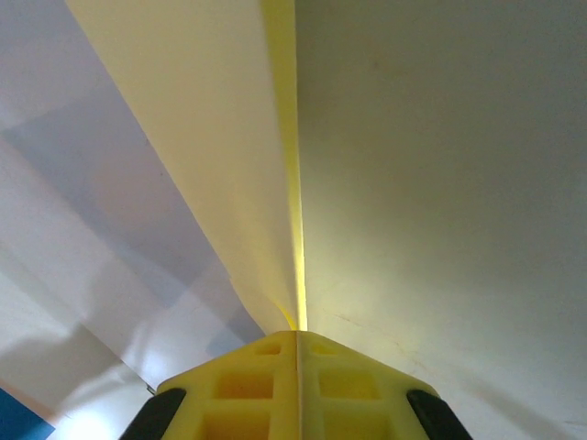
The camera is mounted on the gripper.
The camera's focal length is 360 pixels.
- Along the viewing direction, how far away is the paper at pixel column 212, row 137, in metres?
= 0.095
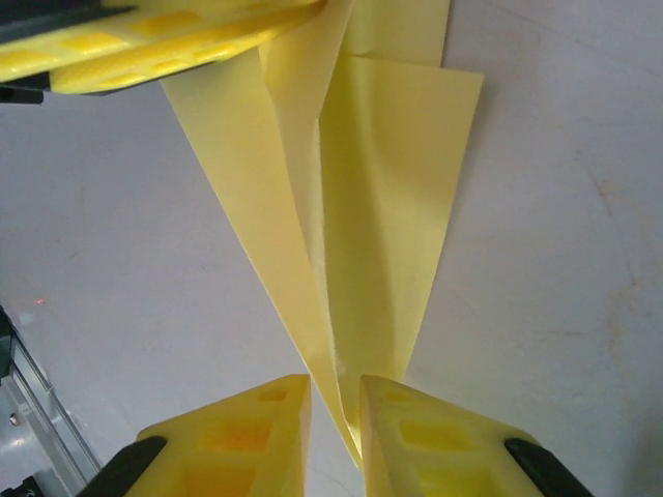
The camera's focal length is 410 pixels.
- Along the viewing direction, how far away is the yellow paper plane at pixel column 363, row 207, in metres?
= 0.097
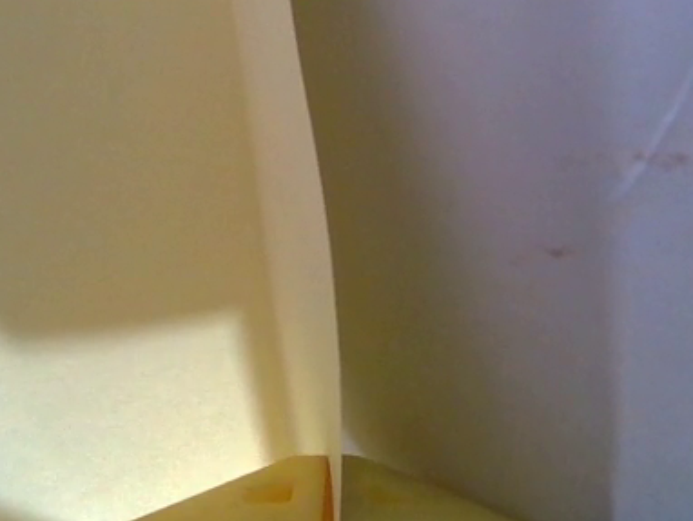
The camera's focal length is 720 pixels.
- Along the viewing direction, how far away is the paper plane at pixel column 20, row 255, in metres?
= 0.108
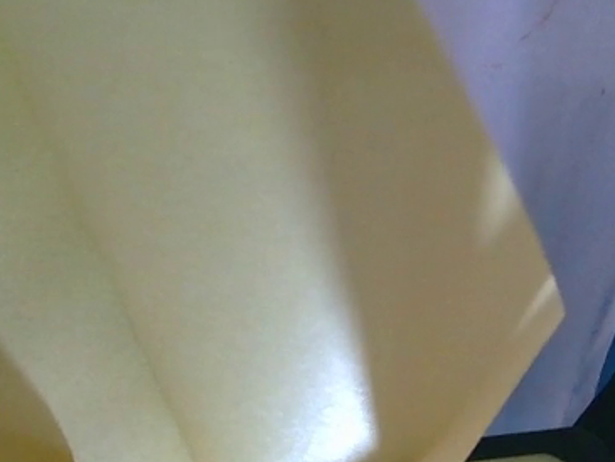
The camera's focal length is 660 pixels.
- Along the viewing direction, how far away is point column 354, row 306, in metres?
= 0.107
